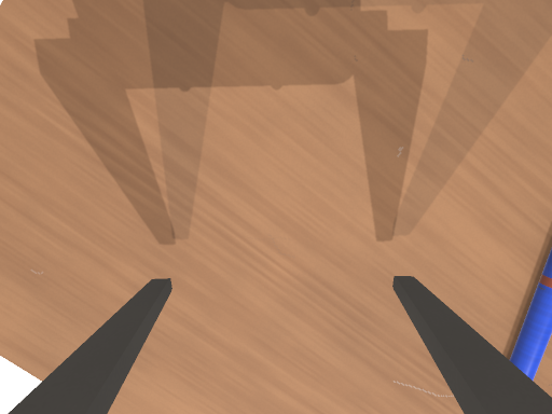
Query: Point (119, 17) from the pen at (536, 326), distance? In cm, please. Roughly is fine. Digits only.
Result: 21
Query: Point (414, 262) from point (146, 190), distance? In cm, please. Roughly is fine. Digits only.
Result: 12
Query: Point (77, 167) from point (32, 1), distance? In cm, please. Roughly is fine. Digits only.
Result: 6
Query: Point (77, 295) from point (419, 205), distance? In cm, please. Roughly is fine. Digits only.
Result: 16
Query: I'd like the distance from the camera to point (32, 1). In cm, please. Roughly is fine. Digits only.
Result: 12
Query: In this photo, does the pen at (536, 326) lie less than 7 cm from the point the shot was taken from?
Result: No.
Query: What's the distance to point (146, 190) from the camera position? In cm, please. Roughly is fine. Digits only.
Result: 13
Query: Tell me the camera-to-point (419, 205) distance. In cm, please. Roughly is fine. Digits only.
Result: 13
